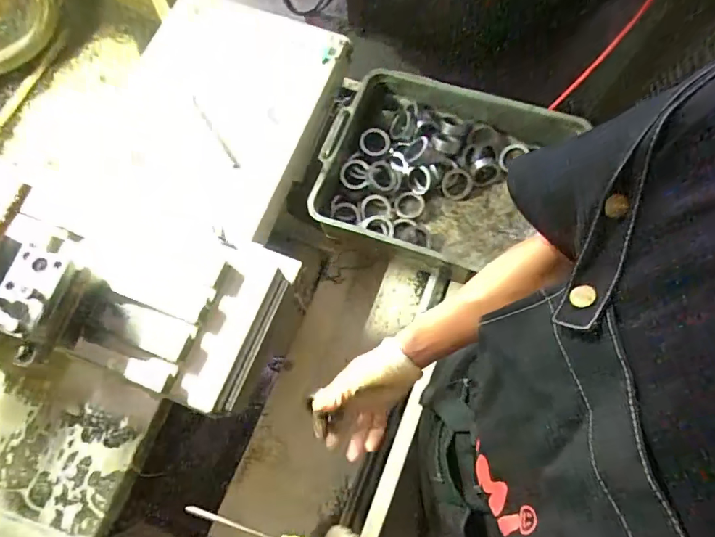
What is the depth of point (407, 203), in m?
0.794
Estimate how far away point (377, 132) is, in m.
0.796
